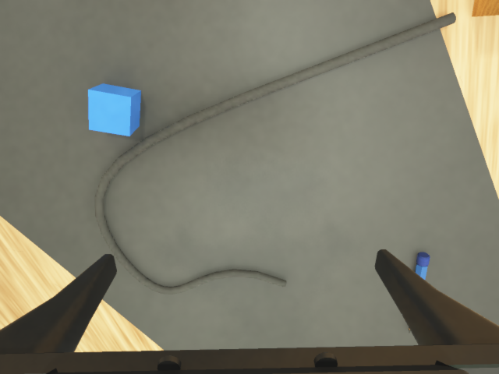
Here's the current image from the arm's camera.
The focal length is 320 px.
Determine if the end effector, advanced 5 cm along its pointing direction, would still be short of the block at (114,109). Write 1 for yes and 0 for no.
1
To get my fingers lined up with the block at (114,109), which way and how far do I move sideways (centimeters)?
left: 7.6 cm
